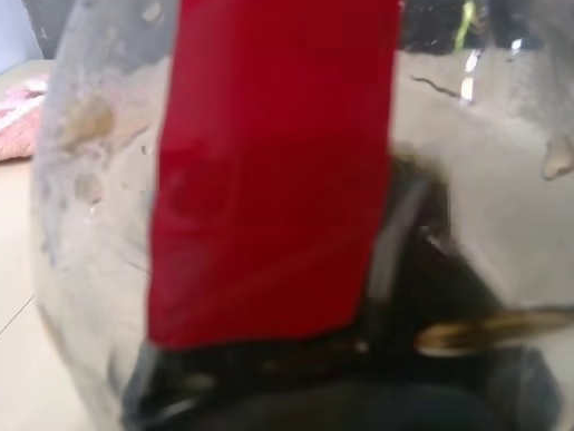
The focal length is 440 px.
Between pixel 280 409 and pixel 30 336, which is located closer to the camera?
pixel 280 409

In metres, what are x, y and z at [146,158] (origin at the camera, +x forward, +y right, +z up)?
(0.171, -0.055, 0.022)

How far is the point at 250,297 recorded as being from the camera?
0.345 ft

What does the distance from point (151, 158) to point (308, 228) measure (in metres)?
0.08

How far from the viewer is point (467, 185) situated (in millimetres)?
136

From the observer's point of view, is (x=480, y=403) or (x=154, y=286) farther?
(x=154, y=286)

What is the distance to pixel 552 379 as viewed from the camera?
11.4 centimetres

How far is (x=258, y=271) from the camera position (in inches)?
4.29

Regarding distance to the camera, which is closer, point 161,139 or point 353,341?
point 353,341

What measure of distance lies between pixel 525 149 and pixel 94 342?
16.5 cm

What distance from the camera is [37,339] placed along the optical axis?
217mm

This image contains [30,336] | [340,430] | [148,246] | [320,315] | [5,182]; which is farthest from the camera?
[5,182]

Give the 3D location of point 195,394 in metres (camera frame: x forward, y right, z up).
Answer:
(0.074, -0.016, -0.031)

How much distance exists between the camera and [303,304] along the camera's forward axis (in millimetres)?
103

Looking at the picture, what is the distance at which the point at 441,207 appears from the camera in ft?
0.42

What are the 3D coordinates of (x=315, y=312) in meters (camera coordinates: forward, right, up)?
(0.102, 0.007, -0.022)

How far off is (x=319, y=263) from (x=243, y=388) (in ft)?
0.14

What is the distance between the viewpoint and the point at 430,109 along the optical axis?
5.84 inches

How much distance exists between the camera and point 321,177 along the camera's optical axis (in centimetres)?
12.2

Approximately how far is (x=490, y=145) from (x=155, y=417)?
13.2cm

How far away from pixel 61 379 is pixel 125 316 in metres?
0.09

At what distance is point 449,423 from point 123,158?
0.525 ft

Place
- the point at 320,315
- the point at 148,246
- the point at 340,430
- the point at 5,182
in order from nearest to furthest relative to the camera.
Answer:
the point at 340,430 < the point at 320,315 < the point at 148,246 < the point at 5,182
